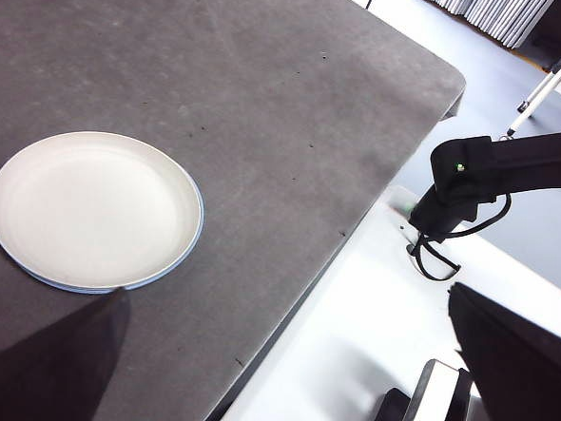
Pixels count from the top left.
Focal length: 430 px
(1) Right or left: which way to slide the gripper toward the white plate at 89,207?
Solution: left
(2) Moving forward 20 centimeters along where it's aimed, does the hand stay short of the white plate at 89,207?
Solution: Yes.
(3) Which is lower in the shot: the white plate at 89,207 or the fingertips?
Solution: The fingertips.
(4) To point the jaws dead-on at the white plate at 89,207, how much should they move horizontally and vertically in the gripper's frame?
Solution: 22.5 centimeters to the left, then 11.3 centimeters down.
